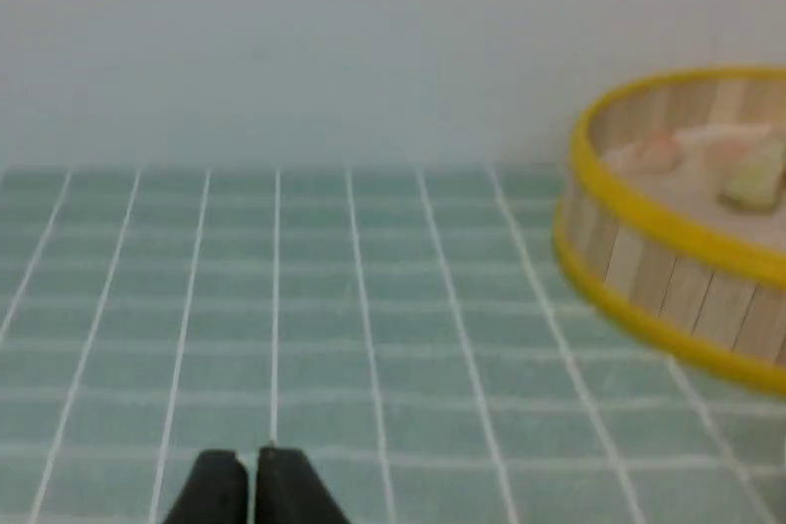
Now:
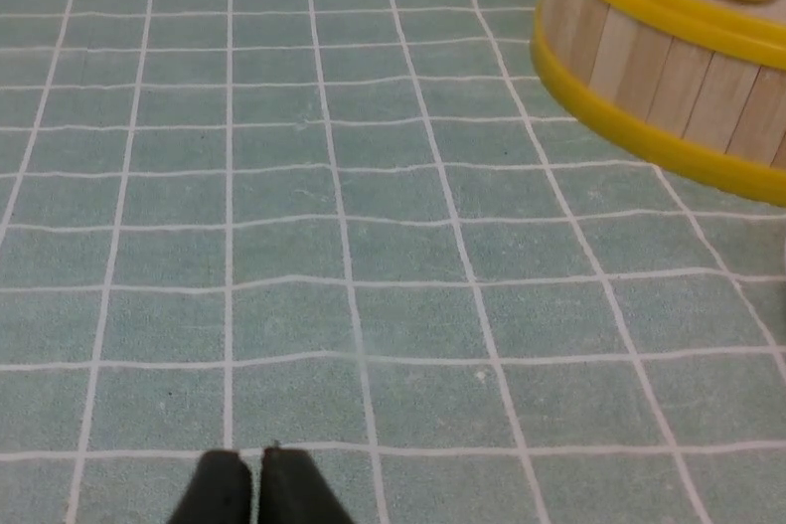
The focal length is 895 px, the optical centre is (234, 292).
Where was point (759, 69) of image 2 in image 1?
[757, 285]
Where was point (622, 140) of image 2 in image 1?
[636, 333]
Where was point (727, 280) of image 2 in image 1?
[734, 473]
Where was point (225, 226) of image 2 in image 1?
[271, 402]
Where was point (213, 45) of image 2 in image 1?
[261, 228]
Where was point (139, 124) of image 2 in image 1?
[195, 303]
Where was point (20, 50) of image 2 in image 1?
[90, 230]
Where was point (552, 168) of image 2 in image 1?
[572, 356]
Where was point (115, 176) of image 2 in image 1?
[173, 351]
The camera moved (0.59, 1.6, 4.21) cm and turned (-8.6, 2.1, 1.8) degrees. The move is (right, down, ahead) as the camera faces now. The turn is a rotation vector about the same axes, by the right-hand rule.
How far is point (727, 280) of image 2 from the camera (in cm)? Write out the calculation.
In image 1: (734, 473)
Lens distortion: small
With the camera's turn undone = (734, 473) rotated by (8.6, -2.1, -1.8) degrees = (687, 320)
Parallax in x = 687 - 727 = -40 px
Pixels from centre = 687 - 234 = 453 px
Depth = (focal length * move right - pixels from centre * move ahead) / parallax = (895 * 0.59 - 453 * 4.21) / (-40) = (528.05 - 1907.13) / (-40) = -1379.08 / (-40) = 34.5 cm
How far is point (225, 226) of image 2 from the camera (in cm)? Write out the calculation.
In image 1: (271, 402)
Lens distortion: small
With the camera's turn undone = (271, 402) rotated by (8.6, -2.1, -1.8) degrees = (239, 266)
Parallax in y = 266 - 226 = 40 px
Pixels from centre = 266 - 292 = -26 px
Depth = (focal length * move down - pixels from centre * move ahead) / parallax = (895 * 1.6 - (-26) * 4.21) / 40 = (1432 - (-109.46)) / 40 = 1541.46 / 40 = 38.5 cm
